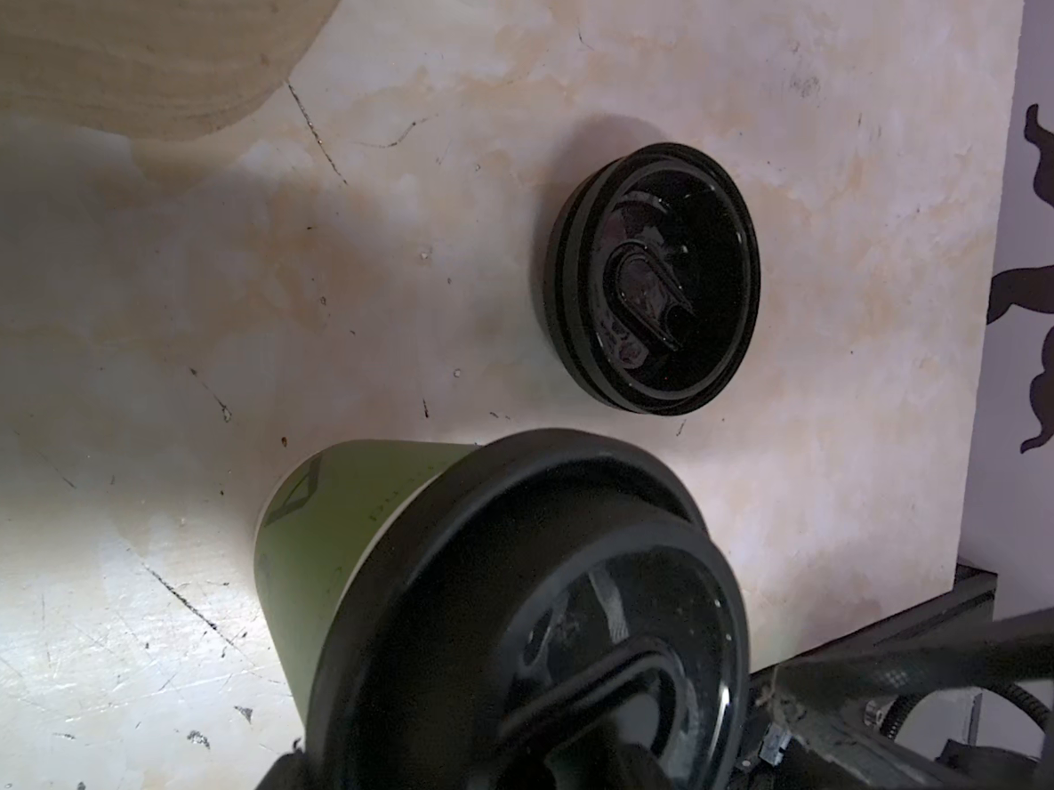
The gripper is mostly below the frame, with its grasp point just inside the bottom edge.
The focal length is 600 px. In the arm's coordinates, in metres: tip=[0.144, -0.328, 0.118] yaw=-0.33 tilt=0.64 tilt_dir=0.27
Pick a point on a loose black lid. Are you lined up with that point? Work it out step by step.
Loose black lid: at (655, 275)
Spot straight below the gripper: (452, 789)
Gap right in the picture ≈ 0.151 m
Gap up in the picture ≈ 0.097 m
Picture right, in the arm's axes = (cos(yaw), sin(yaw)) = (cos(-0.33), sin(-0.33)) = (0.946, -0.324)
Picture up, in the arm's axes = (-sin(yaw), cos(yaw)) = (0.324, 0.946)
Move = gap right * picture right + gap up * picture up = 0.151 * (0.946, -0.324) + 0.097 * (0.324, 0.946) = (0.174, 0.043) m
Goal = tip + move = (0.144, -0.328) + (0.174, 0.043) = (0.318, -0.285) m
Length of the move = sqrt(0.174^2 + 0.043^2) = 0.179 m
Lined up (within 0.02 m)? 0.179 >= 0.02, so no
